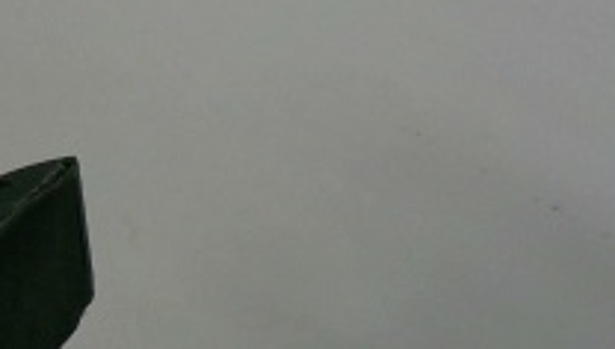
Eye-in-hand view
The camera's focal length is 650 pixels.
camera-to-surface at (276, 238) distance ... 17 cm
measured depth of the surface at (31, 306) ... 8 cm
measured distance the surface at (31, 306) to the surface at (598, 223) ... 15 cm
